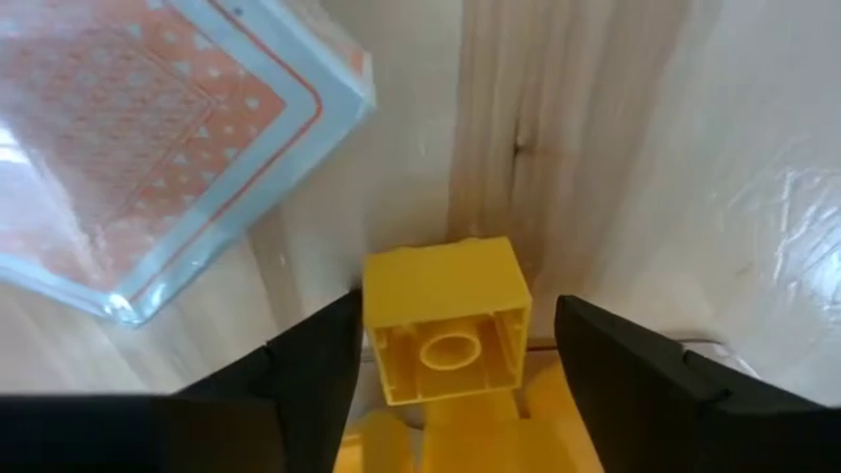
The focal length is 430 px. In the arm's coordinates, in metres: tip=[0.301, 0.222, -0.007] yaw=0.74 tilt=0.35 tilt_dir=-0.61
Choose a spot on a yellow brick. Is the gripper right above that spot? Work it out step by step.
Yellow brick: at (447, 327)
Spot straight below the gripper: (460, 312)
Offset right in the image ≈ -0.006 m
Offset up in the image ≈ 0.013 m, after correcting for the viewing angle (in raw pixels, the point is below the landing spot)
Image right, in the arm's axes = (cos(yaw), sin(yaw)) = (cos(0.74), sin(0.74)) = (0.738, 0.674)
Image up, in the arm's axes = (-sin(yaw), cos(yaw)) = (-0.674, 0.738)
Move = offset right · image right + offset up · image up = -0.006 · (0.738, 0.674) + 0.013 · (-0.674, 0.738) = (-0.013, 0.006) m
New position = tip + move = (0.301, 0.222) + (-0.013, 0.006) = (0.288, 0.228) m
Distance to move = √((-0.013)² + 0.006²) = 0.014 m
Lined up (within 0.02 m)? 0.014 < 0.02, so yes
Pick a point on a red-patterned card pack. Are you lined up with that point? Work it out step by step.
Red-patterned card pack: at (145, 132)
Spot straight below the gripper: (460, 312)
Offset right in the image ≈ -0.047 m
Offset up in the image ≈ 0.059 m
Image right, in the arm's axes = (cos(yaw), sin(yaw)) = (cos(0.74), sin(0.74)) = (0.738, 0.674)
Image up, in the arm's axes = (-sin(yaw), cos(yaw)) = (-0.674, 0.738)
Move = offset right · image right + offset up · image up = -0.047 · (0.738, 0.674) + 0.059 · (-0.674, 0.738) = (-0.074, 0.012) m
New position = tip + move = (0.301, 0.222) + (-0.074, 0.012) = (0.227, 0.234) m
Distance to move = √((-0.074)² + 0.012²) = 0.075 m
Lined up (within 0.02 m)? 0.075 ≥ 0.02, so no
